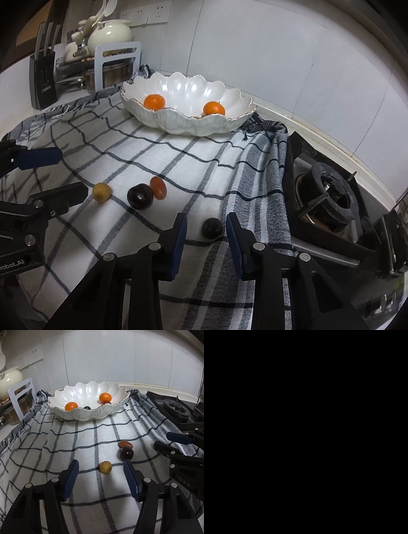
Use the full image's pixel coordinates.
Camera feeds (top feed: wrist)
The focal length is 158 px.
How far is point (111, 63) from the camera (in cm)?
31.8
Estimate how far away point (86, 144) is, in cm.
21.0
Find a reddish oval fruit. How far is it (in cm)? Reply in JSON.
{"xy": [158, 188], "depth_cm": 17.2}
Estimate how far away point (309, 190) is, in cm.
19.2
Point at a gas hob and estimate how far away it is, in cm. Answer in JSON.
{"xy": [329, 200], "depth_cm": 16.2}
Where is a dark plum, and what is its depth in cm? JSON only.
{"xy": [140, 196], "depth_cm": 15.0}
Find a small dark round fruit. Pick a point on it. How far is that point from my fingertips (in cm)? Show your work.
Where the fingertips would meet: pixel (207, 217), depth: about 12.9 cm
Small dark round fruit: pixel (211, 227), depth: about 14.9 cm
Forward = object depth - fingertip depth = 14.9 - 12.9 = 2.0 cm
Right of the fingertips: about 0.4 cm
Down from the fingertips: about 1.7 cm
Straight-line distance = sqrt(forward^2 + right^2 + down^2) = sqrt(2.0^2 + 0.4^2 + 1.7^2) = 2.7 cm
